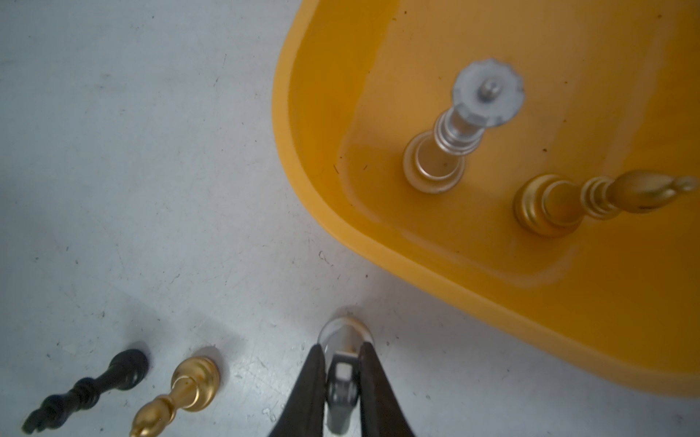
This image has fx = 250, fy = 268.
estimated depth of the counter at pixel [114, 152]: 0.154 metres
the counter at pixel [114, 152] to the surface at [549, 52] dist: 0.262 metres
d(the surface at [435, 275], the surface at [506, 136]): 0.105 metres
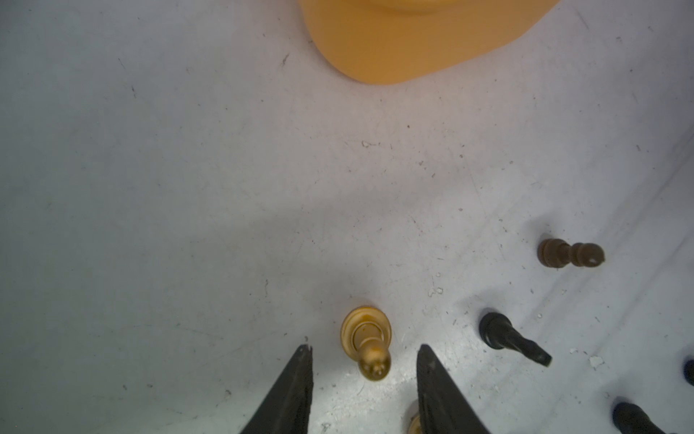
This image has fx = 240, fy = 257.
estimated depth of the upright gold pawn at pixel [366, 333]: 0.109 metres
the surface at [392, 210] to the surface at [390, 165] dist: 0.023 metres
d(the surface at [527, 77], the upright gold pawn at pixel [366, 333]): 0.166 metres
